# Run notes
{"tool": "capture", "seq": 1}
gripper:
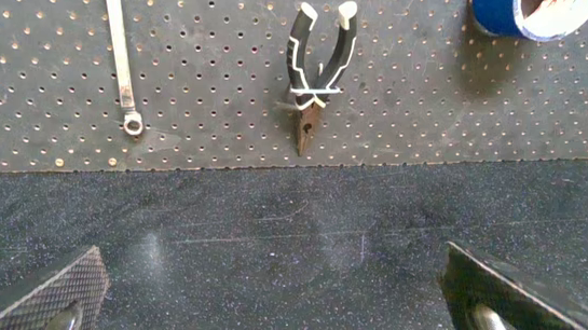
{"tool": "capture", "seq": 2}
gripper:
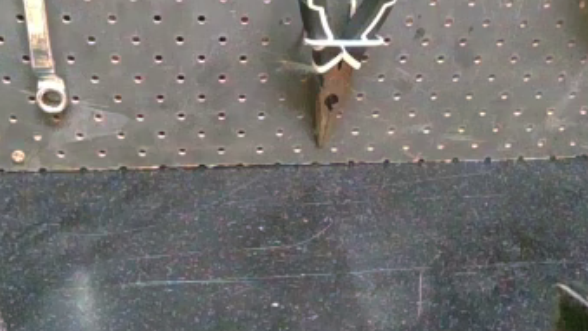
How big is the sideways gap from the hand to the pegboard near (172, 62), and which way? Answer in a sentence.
The left/right displacement of the pegboard near (172, 62) relative to the tool tip is 72 millimetres left.
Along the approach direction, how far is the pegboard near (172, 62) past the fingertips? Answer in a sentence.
Projected onto the approach axis, the distance from the fingertips to the pegboard near (172, 62) comes to 250 millimetres.
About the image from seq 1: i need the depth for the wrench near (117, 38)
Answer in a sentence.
In camera coordinates, the wrench near (117, 38) has a depth of 302 millimetres.
